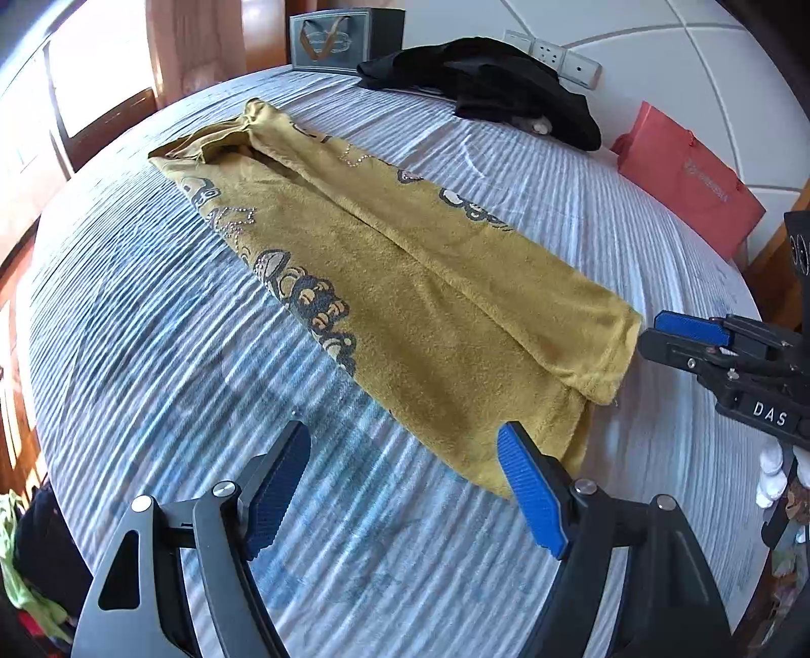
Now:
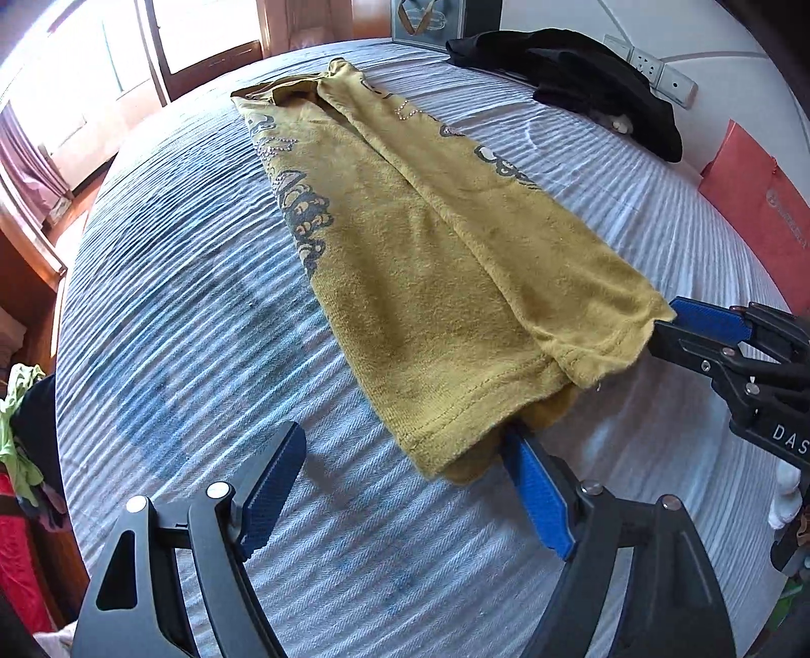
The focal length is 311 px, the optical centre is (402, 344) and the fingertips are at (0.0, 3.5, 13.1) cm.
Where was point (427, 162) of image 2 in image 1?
[401, 217]
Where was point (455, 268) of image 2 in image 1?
[475, 331]
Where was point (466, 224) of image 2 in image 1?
[475, 287]
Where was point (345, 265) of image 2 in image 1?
[386, 356]
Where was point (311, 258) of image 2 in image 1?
[344, 354]
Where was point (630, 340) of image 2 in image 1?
[621, 355]
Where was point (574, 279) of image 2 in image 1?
[565, 312]
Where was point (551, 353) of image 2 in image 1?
[573, 386]
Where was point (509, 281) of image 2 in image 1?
[526, 334]
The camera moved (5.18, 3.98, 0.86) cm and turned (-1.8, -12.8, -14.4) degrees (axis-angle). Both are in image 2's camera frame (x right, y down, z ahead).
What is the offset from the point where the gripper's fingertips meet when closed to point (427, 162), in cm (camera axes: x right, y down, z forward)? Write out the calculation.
Same point in image 1: (401, 217)
Lens distortion: large, but it has little effect on this depth
With the camera's turn undone = (401, 217) rotated by (1.8, 12.8, 14.4) degrees = (506, 214)
Parallax in x = 506 - 427 = 79 px
Pixels from centre = 506 - 402 = 104 px
Depth = (focal length * move right - pixels from centre * move ahead) / parallax = (311 * 5.18 - 104 * 0.86) / 79 = (1610.98 - 89.44) / 79 = 1521.54 / 79 = 19.3 cm
Right of the camera: about 1.7 cm
Down from the camera: about -12.9 cm
From the fingertips = (right, down, depth) - fingertips = (1.7, -12.9, 19.3) - (0.0, 3.5, 13.1) = (1.7, -16.4, 6.2) cm
Between the fingers? no
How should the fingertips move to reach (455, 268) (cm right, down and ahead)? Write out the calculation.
Same point in image 1: (475, 331)
Lens distortion: small
With the camera's turn undone = (475, 331) rotated by (1.8, 12.8, 14.4) degrees = (555, 349)
Parallax in x = 555 - 455 = 100 px
Pixels from centre = 555 - 402 = 153 px
Depth = (focal length * move right - pixels from centre * move ahead) / parallax = (311 * 5.18 - 153 * 0.86) / 100 = (1610.98 - 131.58) / 100 = 1479.4 / 100 = 14.8 cm
Right of the camera = (x - centre x) * depth / focal length = (455 - 402) * 14.8 / 311 = 2.5 cm
Down from the camera = (y - centre y) * depth / focal length = (268 - 344) * 14.8 / 311 = -3.6 cm
From the fingertips = (right, down, depth) - fingertips = (2.5, -3.6, 14.8) - (0.0, 3.5, 13.1) = (2.5, -7.1, 1.7) cm
Between the fingers? no
